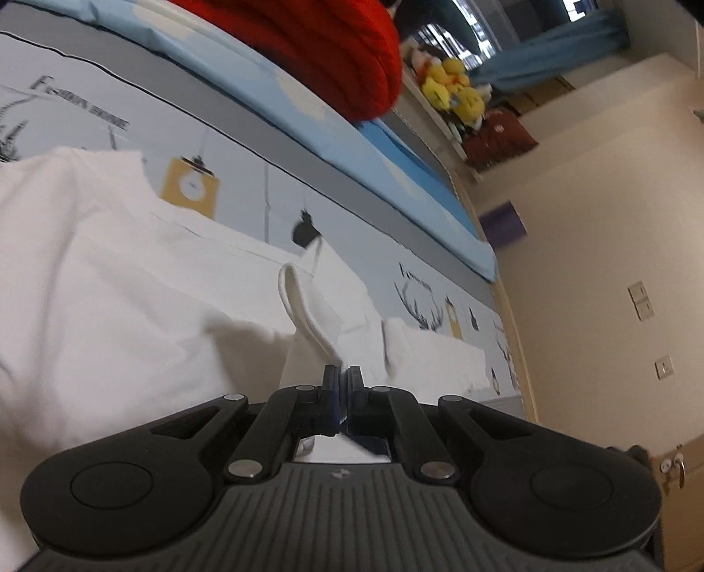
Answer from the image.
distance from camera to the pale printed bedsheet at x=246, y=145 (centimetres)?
37.4 centimetres
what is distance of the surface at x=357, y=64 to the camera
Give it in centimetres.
53.2 centimetres
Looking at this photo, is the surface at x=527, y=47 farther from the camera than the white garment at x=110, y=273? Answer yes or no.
yes
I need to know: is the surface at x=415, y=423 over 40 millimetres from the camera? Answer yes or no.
yes
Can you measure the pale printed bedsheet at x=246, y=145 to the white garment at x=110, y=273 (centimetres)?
25.6 centimetres
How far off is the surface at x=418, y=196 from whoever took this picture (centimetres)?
80.0 centimetres
